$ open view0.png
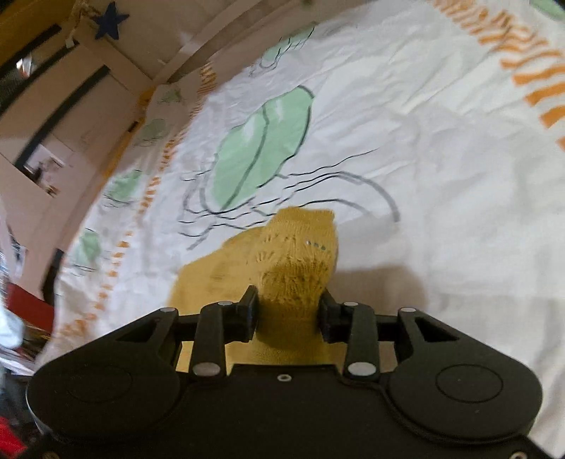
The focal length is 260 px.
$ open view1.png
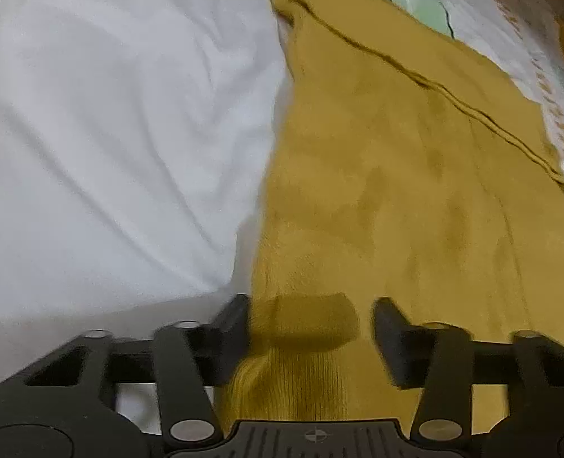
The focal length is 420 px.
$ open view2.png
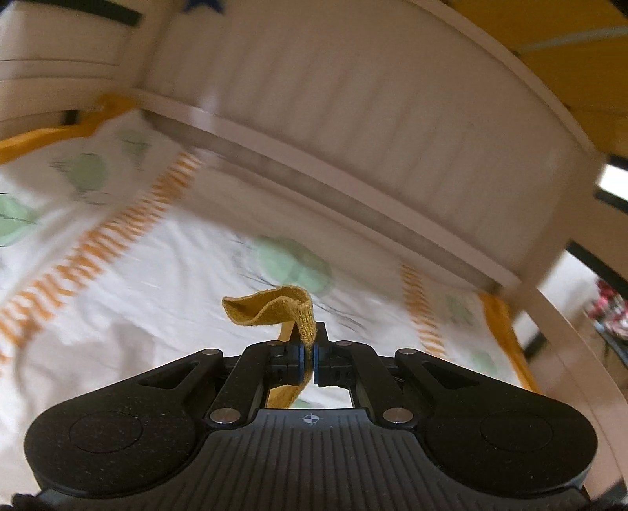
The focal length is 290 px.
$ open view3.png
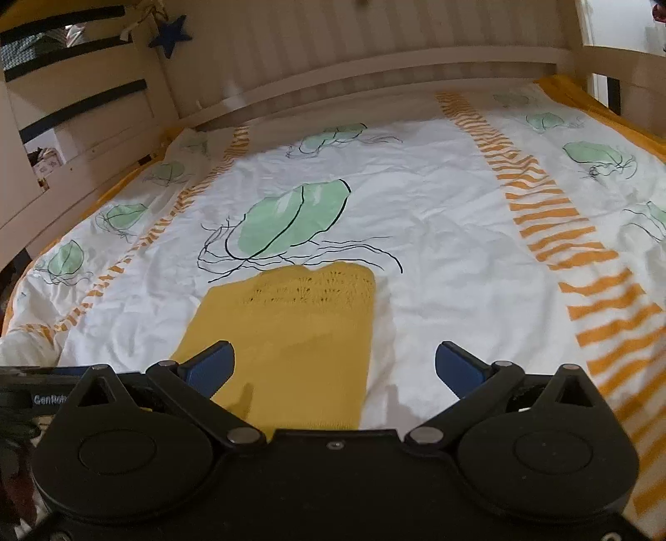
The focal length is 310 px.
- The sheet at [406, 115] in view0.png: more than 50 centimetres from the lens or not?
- No
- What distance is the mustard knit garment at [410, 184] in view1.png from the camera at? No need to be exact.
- 23 centimetres
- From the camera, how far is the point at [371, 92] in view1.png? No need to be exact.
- 26 centimetres
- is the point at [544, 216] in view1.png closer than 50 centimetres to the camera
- Yes
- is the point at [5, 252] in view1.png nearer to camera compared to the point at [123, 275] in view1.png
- Yes
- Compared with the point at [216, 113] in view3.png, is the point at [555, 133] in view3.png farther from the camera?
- No
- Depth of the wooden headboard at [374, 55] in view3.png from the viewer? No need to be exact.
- 100 centimetres
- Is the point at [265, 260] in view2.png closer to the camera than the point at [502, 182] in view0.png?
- No
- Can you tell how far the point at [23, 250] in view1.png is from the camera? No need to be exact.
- 11 centimetres
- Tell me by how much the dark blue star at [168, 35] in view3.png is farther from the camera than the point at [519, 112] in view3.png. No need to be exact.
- 28 centimetres
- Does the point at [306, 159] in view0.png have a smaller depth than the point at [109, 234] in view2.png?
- Yes
